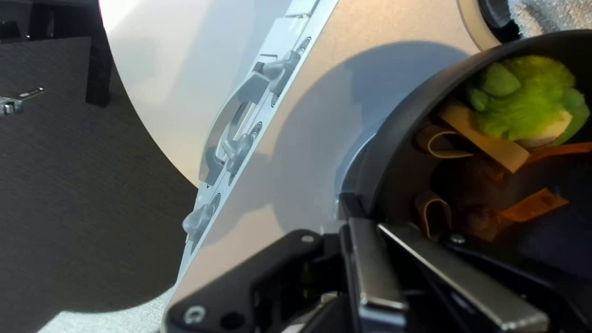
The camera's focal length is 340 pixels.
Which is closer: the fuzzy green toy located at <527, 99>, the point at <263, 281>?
The point at <263, 281>

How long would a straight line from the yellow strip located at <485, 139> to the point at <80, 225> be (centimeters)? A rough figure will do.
177cm

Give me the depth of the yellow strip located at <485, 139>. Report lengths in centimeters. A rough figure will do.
17cm

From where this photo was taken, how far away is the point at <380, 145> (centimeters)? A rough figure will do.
15cm

